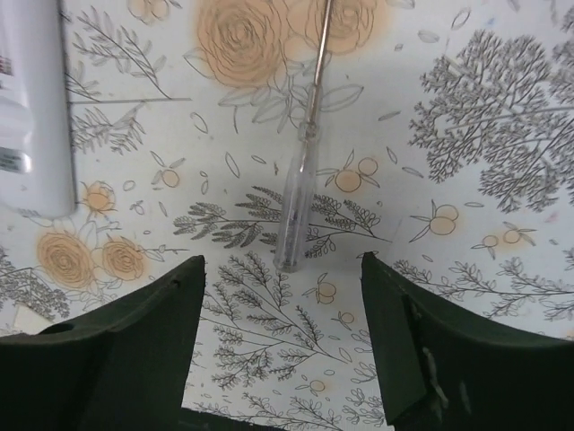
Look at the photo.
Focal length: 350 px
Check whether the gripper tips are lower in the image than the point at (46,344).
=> no
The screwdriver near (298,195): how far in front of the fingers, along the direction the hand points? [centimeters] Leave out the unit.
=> 3.6
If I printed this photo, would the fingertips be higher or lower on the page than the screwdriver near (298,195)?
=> lower
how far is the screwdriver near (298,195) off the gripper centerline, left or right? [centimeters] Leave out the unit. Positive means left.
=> -0.6
